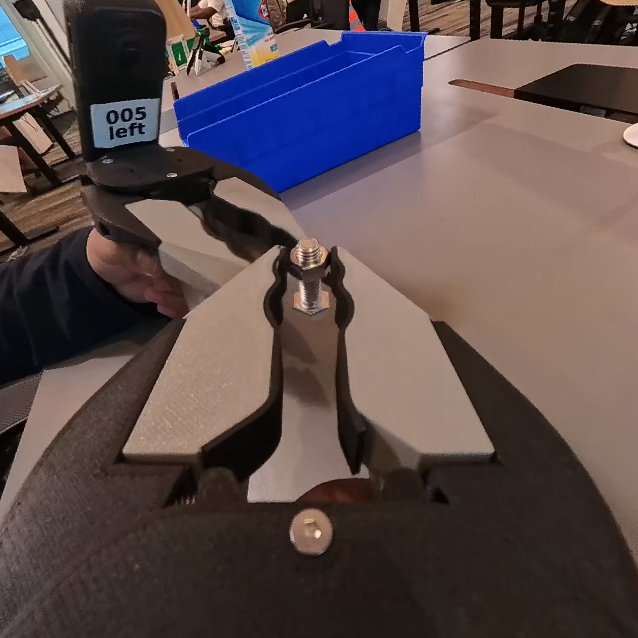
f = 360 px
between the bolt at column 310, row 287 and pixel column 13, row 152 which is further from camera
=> Pixel column 13, row 152
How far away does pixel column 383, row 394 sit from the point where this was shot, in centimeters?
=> Approximately 7.7 cm
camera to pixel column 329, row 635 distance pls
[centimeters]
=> Approximately 4.5 cm
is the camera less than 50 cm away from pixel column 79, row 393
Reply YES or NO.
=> YES
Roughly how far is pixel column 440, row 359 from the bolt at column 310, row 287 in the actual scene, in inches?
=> Approximately 3.2 in
